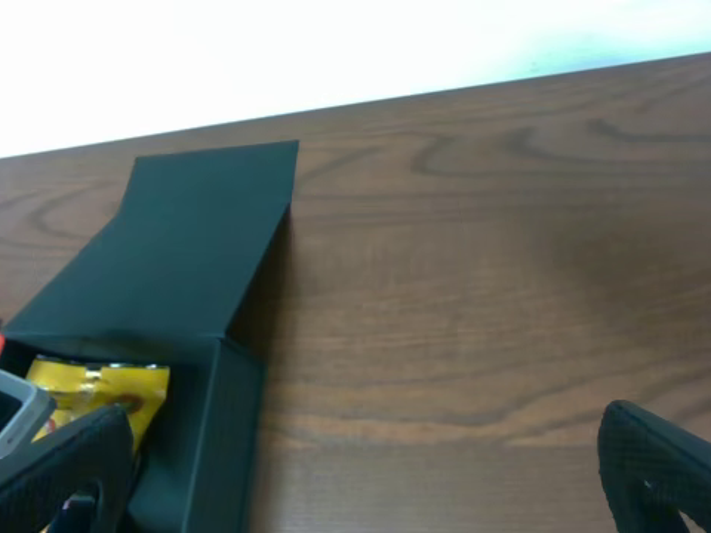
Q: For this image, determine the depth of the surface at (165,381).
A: 415 mm.
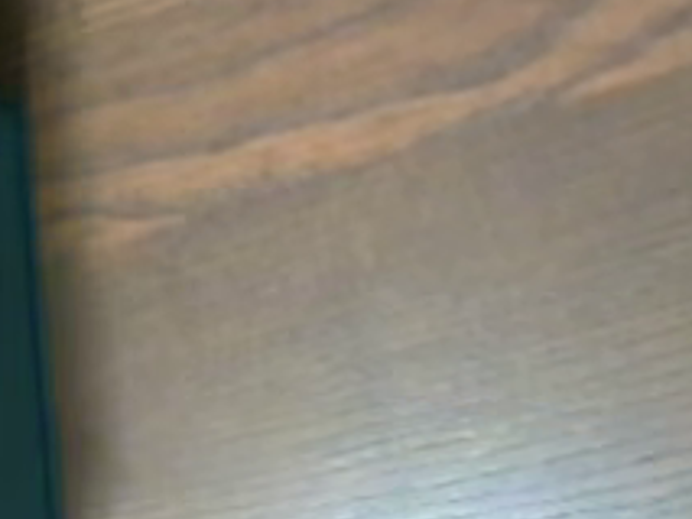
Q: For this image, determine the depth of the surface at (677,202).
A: 306 mm.
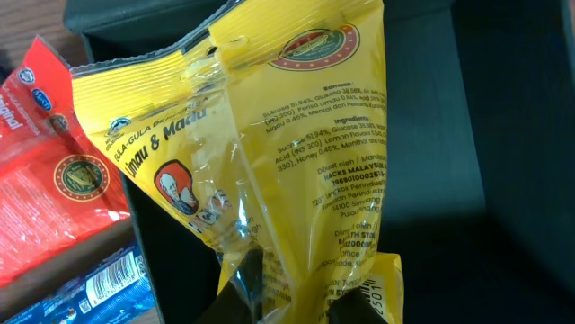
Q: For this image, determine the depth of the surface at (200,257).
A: 172 mm.
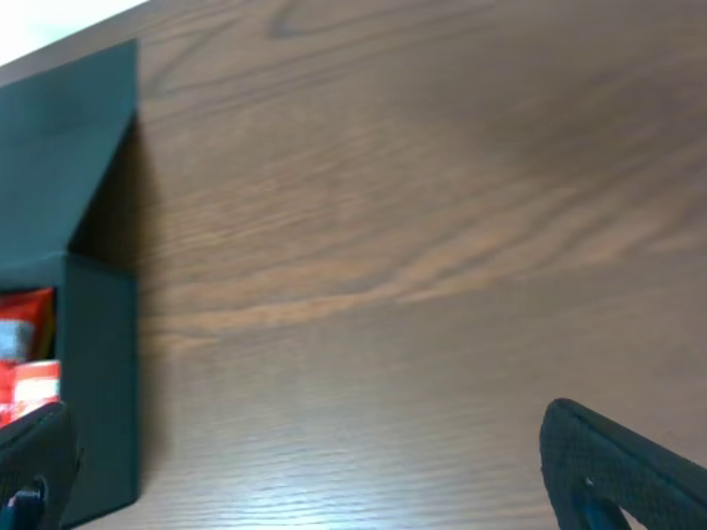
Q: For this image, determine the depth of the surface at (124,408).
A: 343 mm.
